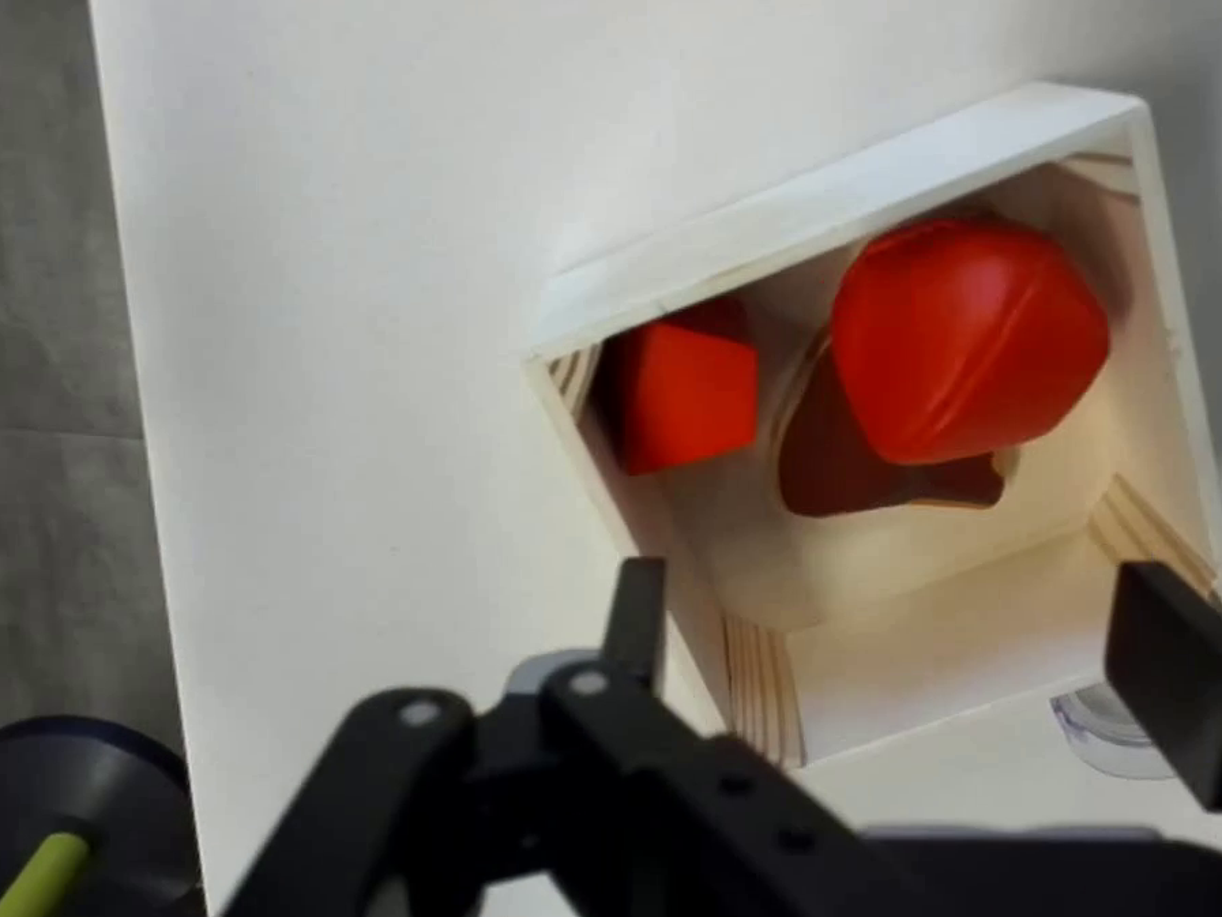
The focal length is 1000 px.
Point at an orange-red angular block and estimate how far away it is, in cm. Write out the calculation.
Pixel: (677, 369)
Opposite edges: (606, 409), (756, 365)
Size in the image = √((756 - 606)² + (409 - 365)²) = 156 px
Real size ≈ 3.7 cm
Distance from the camera = focal length · real size / size in the image = 1000 · 3.7 / 156 = 23.7 cm
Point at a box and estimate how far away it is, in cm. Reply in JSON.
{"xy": [872, 622], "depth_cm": 29.9}
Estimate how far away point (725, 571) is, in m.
0.299
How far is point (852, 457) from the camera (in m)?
0.271
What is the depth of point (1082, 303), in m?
0.220
